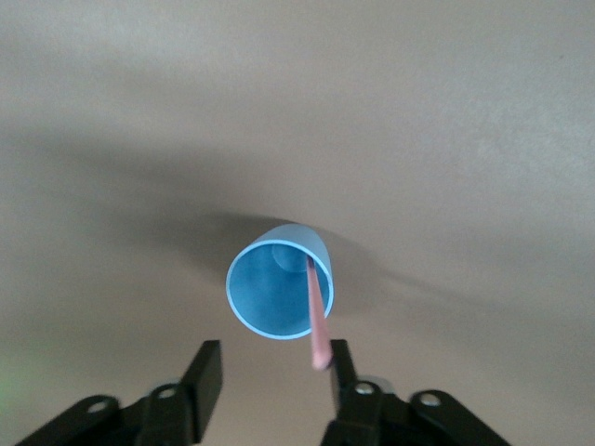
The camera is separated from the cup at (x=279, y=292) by 13.1 inches.
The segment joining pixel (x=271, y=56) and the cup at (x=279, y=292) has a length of 8.4 inches.
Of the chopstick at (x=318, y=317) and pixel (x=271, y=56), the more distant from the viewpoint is pixel (x=271, y=56).
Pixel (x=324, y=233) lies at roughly 13.9 inches from the camera.
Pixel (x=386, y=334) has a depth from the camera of 14.6 inches.
